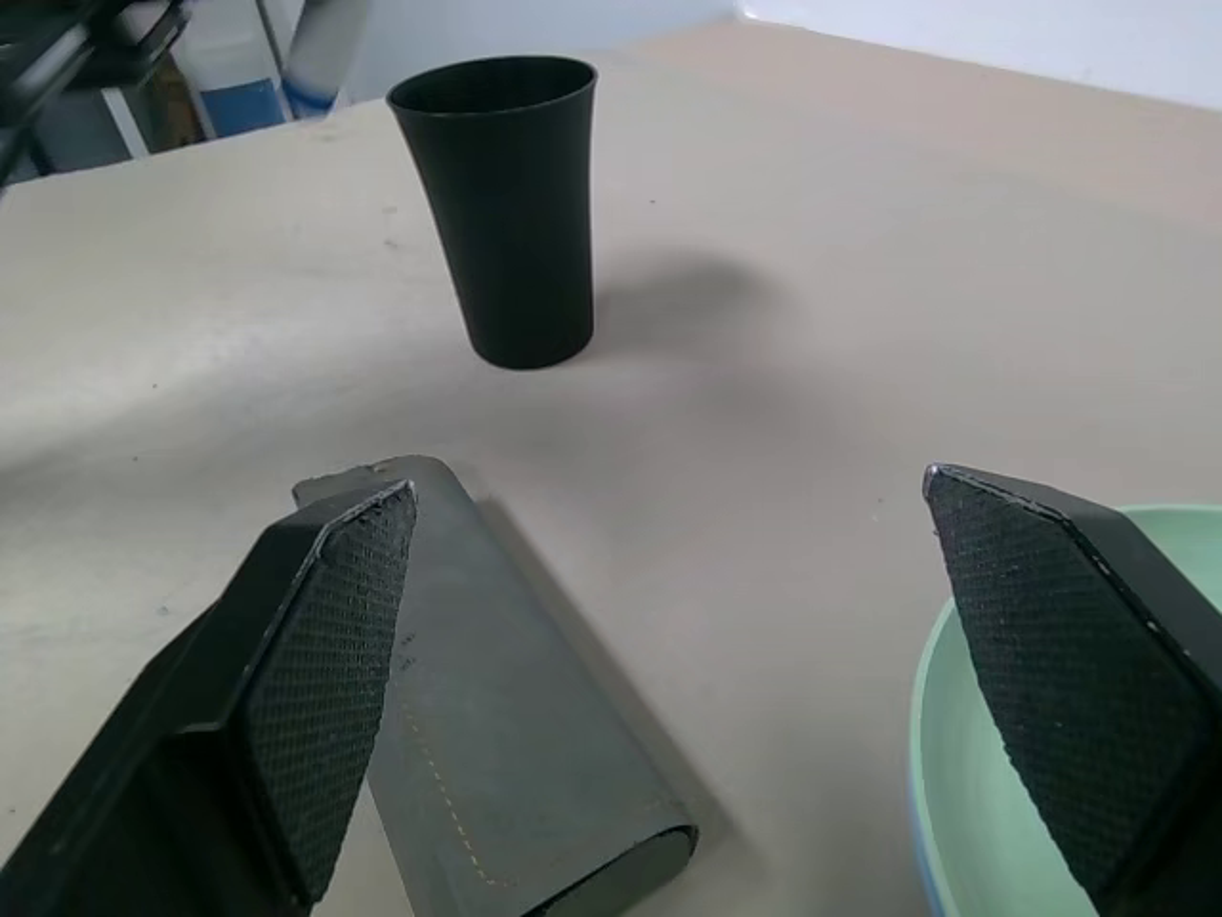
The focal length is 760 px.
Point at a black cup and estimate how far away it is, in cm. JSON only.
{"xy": [510, 201], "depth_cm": 28.9}
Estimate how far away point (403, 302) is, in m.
0.394
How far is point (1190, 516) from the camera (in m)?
0.186
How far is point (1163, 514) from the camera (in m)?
0.188
